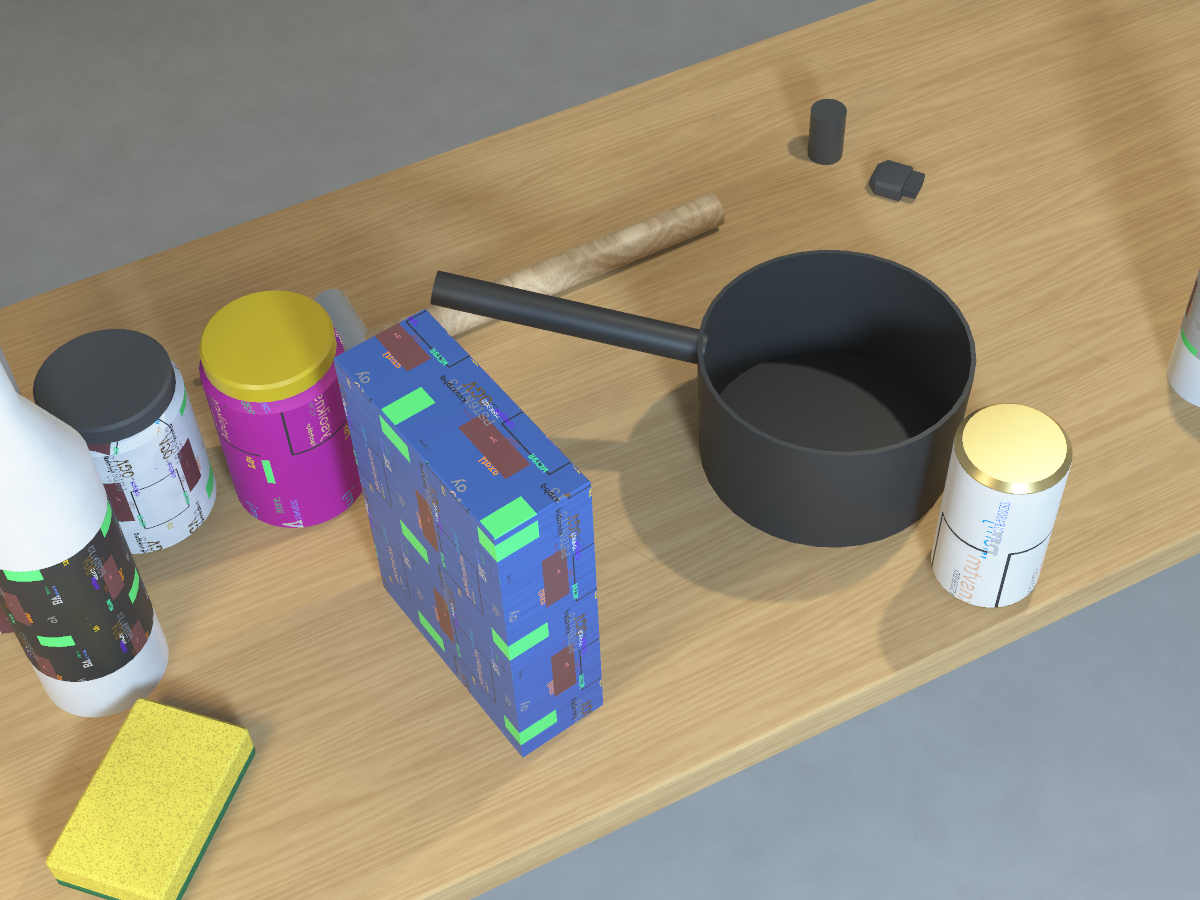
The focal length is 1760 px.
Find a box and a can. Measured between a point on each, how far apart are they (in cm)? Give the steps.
Box: at (477, 528), depth ~ 85.9 cm
Can: at (999, 504), depth ~ 98.4 cm
Difference across the image ~ 28.4 cm
Depth difference = 98.4 - 85.9 = 12.5 cm
Straight-line distance = sqrt(difference across the image**2 + depth difference**2) = sqrt(28.4**2 + 12.5**2) = 31.0 cm
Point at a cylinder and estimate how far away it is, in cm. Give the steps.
Pixel: (826, 131)
Edge pixels: (824, 164), (829, 99)
Apparent span = sqrt((829 - 824)**2 + (164 - 99)**2) = 65 px
Physical span ~ 4.9 cm
Depth = focal length * physical span / apparent span = 1760 * 4.9 / 65 = 132.7 cm
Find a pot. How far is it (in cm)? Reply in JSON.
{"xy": [799, 384], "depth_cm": 117.9}
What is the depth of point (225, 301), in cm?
124.9
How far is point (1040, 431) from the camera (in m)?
0.996
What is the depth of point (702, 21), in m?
2.591
